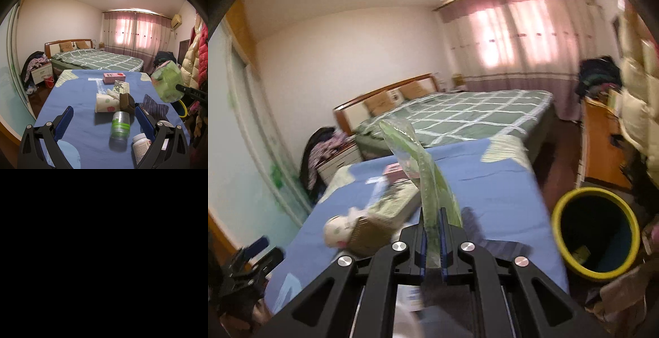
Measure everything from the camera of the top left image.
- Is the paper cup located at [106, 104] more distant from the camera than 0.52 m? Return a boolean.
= false
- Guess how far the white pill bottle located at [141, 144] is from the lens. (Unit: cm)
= 13.4
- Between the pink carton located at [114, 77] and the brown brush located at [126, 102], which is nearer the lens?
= brown brush
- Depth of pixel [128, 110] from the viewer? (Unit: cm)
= 22.2
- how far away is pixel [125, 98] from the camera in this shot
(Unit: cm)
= 24.5
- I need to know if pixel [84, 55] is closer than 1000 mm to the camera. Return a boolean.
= false
